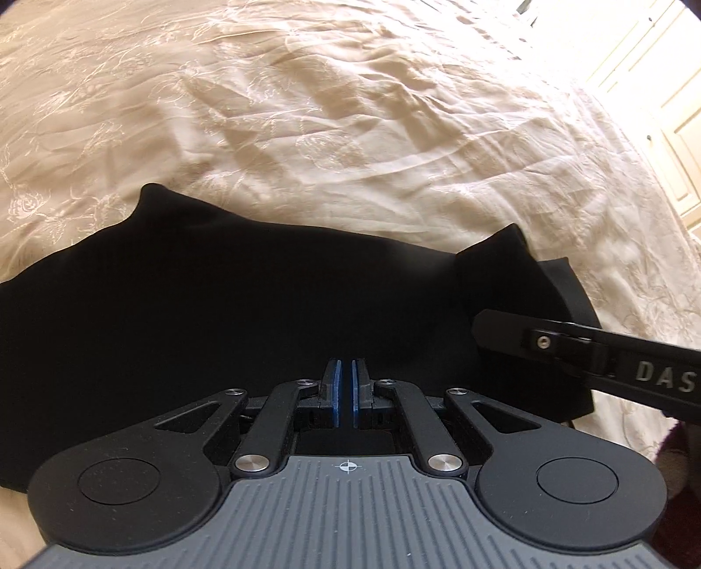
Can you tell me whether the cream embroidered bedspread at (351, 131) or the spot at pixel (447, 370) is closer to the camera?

The spot at pixel (447, 370)

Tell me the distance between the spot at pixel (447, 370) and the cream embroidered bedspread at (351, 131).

~0.216 m

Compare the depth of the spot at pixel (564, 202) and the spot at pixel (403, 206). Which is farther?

The spot at pixel (564, 202)

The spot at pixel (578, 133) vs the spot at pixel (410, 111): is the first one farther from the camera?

Yep

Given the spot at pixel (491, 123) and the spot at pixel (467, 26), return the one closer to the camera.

The spot at pixel (491, 123)

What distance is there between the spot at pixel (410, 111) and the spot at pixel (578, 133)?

~0.340 m

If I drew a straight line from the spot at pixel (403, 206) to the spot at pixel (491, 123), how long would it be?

~0.197 m

